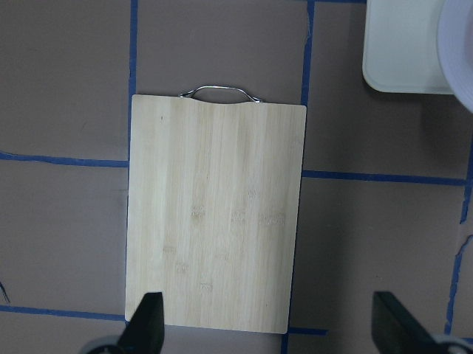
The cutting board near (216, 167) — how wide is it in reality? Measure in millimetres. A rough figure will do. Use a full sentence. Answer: The true width of the cutting board near (216, 167) is 242 mm.
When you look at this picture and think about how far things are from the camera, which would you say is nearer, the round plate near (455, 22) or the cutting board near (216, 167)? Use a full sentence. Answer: Between the cutting board near (216, 167) and the round plate near (455, 22), the nearer to the camera turns out to be the round plate.
